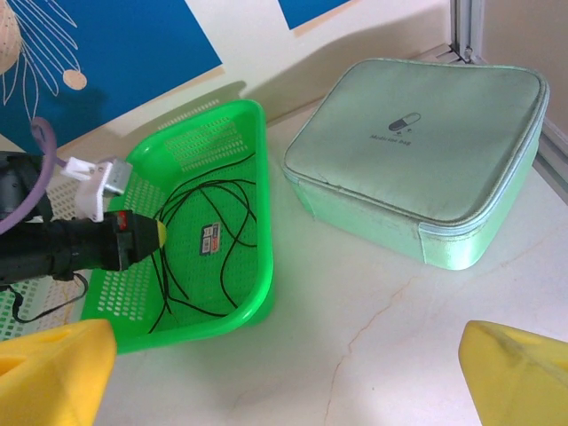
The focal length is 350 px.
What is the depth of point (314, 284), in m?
0.441
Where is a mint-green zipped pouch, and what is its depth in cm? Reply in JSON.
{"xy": [417, 150], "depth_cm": 38.2}
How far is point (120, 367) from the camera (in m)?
0.476
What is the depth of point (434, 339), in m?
0.355
